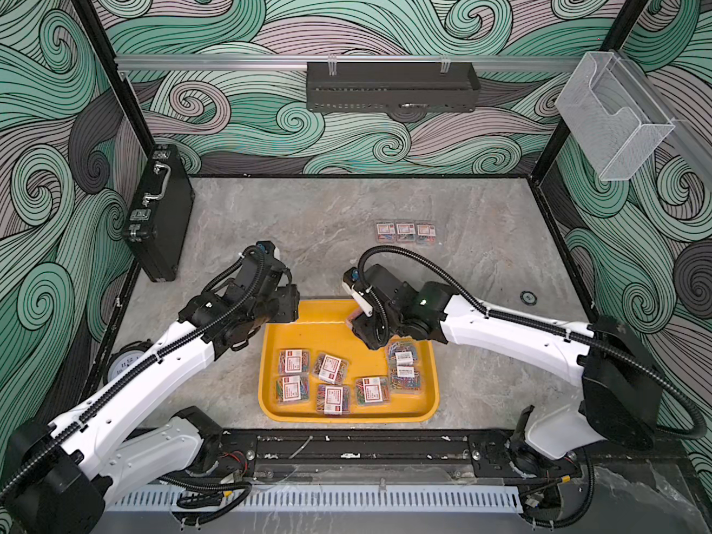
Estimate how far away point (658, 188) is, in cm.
82.1
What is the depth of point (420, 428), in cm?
78.6
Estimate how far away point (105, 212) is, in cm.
97.5
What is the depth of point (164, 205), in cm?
90.0
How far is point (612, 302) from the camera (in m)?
0.952
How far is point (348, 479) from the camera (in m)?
0.728
